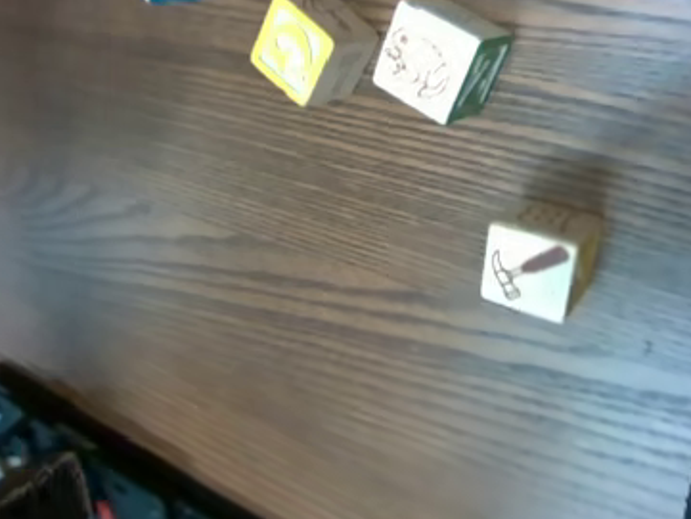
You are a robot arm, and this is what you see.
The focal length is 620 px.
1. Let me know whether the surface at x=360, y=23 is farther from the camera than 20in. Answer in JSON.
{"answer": false}
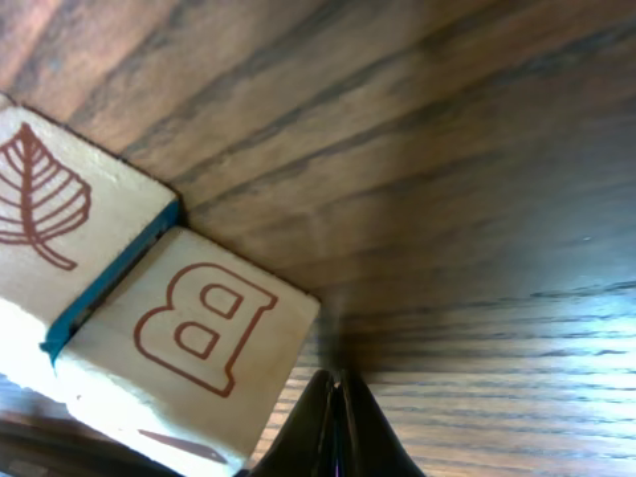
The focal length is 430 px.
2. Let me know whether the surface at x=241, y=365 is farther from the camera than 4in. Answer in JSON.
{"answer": false}
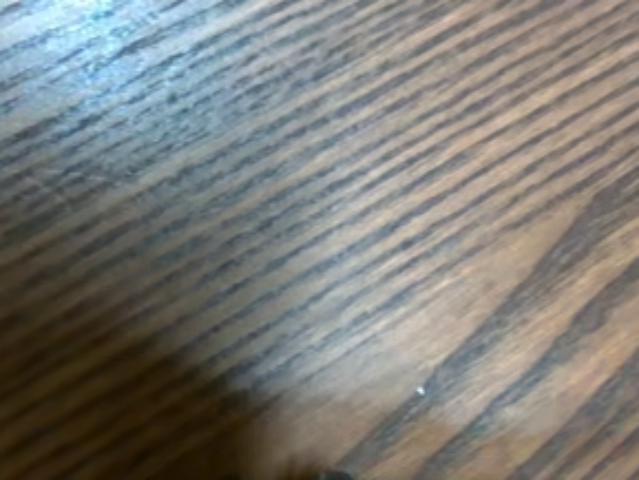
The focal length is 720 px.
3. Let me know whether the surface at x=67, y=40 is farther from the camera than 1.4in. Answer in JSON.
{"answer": true}
